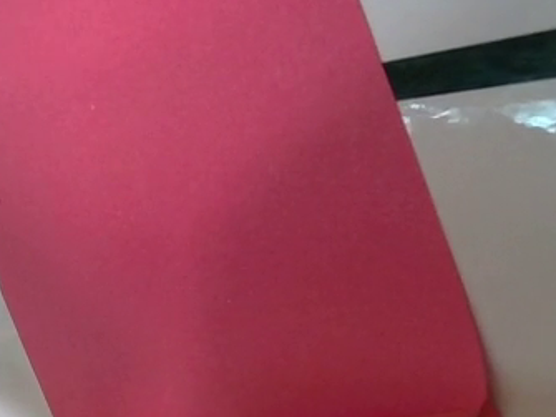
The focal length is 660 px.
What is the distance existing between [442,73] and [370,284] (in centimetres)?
2.4

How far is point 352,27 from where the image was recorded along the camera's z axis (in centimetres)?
6.9

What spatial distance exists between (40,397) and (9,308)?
0.071ft

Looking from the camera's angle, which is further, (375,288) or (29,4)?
(29,4)

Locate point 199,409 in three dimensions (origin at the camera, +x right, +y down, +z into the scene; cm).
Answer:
(-1.2, 3.2, 10.1)

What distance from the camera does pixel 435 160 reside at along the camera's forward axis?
2.62 inches

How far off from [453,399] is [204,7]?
0.054 metres

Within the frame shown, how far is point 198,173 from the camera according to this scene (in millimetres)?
90

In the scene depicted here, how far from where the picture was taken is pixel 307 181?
0.078m

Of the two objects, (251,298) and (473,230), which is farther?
(251,298)

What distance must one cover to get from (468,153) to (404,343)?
0.022 meters

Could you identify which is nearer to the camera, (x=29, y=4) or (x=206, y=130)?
(x=206, y=130)

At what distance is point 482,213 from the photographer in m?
0.065

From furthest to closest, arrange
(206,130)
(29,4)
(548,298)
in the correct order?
1. (29,4)
2. (206,130)
3. (548,298)

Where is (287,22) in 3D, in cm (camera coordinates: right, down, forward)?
(0.1, -2.0, 7.4)

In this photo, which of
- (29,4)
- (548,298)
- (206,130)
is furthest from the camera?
(29,4)

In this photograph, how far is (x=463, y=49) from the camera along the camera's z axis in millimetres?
63

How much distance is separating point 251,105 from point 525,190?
0.034 meters

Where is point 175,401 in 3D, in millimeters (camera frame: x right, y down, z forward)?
(-17, 32, 105)

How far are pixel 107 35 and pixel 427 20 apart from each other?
5.1 centimetres

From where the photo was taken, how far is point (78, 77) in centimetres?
10.3

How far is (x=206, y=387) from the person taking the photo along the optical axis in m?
0.098

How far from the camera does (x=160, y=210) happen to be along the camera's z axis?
0.097 m
